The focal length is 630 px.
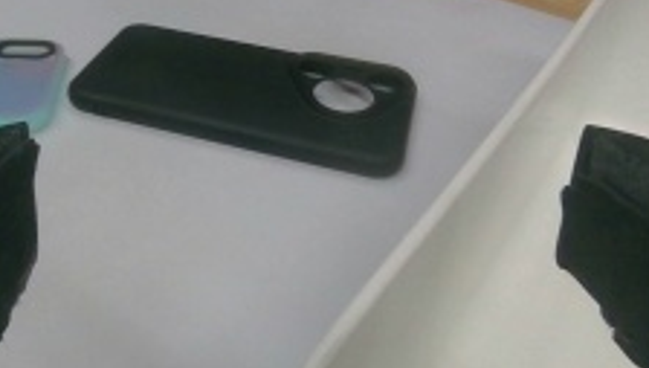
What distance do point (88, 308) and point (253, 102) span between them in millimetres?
125

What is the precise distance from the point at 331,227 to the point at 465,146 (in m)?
0.087

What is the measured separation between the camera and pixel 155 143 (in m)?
0.281

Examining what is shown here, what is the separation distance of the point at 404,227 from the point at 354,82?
88mm

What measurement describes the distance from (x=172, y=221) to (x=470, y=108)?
16.5 cm

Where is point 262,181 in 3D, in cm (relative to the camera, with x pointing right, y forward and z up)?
(-2.8, 27.2, 0.2)

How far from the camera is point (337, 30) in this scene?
14.78 inches

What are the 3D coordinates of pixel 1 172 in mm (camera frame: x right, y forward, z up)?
(-41, 76, 1)

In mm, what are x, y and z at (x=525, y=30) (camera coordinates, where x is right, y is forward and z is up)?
(121, 398, 95)

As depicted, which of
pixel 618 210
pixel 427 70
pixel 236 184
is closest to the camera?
pixel 618 210

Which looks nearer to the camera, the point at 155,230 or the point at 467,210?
the point at 467,210

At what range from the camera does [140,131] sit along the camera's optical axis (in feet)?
0.938

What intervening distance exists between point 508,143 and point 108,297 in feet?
0.469

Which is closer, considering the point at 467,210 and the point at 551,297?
the point at 467,210

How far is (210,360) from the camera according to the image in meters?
0.208

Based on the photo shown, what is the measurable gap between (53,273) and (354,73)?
0.573 ft

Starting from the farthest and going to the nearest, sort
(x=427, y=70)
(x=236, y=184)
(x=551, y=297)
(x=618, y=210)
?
(x=427, y=70)
(x=236, y=184)
(x=551, y=297)
(x=618, y=210)

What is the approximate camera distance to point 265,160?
28.2cm

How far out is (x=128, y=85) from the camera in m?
0.295

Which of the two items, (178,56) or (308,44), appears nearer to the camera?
(178,56)

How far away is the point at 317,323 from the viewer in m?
0.224

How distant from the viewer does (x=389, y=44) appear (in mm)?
370

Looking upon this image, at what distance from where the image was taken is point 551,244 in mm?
259
